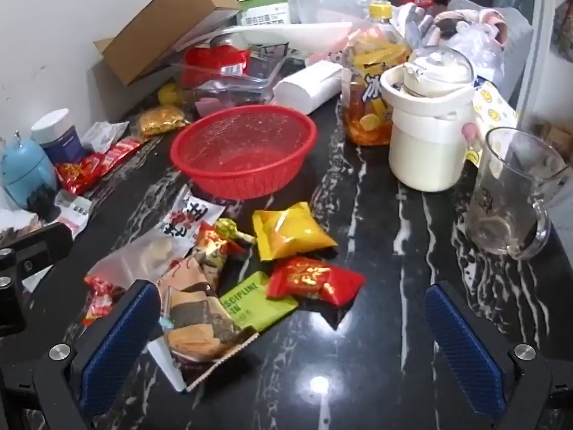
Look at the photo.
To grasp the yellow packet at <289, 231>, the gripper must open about 6.0 cm.
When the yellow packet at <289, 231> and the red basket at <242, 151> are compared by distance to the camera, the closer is the yellow packet.
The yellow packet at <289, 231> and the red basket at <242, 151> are 20.4 cm apart.
